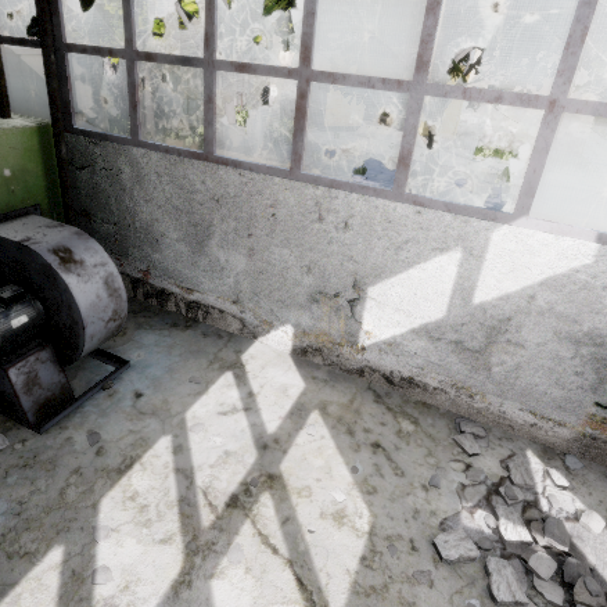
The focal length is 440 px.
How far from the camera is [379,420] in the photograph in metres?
5.74

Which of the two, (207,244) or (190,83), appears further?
(190,83)

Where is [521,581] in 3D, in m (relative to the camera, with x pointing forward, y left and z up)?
(4.24, -1.93, -2.42)

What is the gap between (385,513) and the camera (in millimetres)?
4667

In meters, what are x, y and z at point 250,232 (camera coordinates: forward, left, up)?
(6.07, 0.74, 1.01)

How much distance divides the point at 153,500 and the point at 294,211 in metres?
3.56

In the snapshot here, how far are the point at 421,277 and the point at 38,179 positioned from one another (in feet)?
16.1

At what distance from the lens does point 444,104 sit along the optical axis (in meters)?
9.57

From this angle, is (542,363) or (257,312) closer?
(542,363)

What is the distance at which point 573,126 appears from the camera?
2243cm

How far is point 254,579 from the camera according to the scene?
401 cm

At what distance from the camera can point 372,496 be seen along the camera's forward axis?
4812 millimetres

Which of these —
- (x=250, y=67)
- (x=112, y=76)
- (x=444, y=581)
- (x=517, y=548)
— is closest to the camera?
(x=444, y=581)

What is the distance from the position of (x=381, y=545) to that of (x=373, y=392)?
2.07m

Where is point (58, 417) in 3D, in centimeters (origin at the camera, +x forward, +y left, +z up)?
(520, 281, -128)

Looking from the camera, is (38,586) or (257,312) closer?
(38,586)

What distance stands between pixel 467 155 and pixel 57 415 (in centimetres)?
2326

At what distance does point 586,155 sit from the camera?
2657 centimetres

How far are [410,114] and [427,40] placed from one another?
2.35ft

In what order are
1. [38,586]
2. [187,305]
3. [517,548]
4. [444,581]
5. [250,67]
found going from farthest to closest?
[187,305]
[250,67]
[517,548]
[444,581]
[38,586]

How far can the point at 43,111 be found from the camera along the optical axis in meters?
15.3

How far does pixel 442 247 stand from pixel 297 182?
193 cm

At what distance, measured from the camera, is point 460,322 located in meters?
5.40
